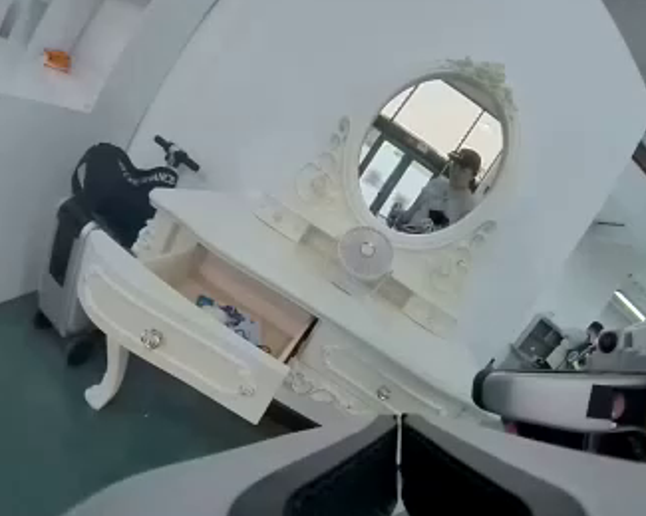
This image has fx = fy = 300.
Does the camera see the spot at pixel (571, 272) from a shorter distance than the spot at pixel (627, 239)? Reply YES or NO.
Answer:
NO.
Tell me how far into the scene the spot at pixel (177, 401) sits, measured from the camera.
Answer:
I'd say 1096 mm.
Judging by depth only, is the spot at pixel (328, 16) nearer to the viewer than the spot at pixel (350, 350)? Reply YES or NO.
Answer:
NO.
What's the z-distance of the spot at pixel (291, 185) from the camera?
Answer:
Close to 1033 mm.
Is distance camera to the spot at pixel (519, 215) smaller than 2000 mm? Reply YES or NO.
Answer:
YES.
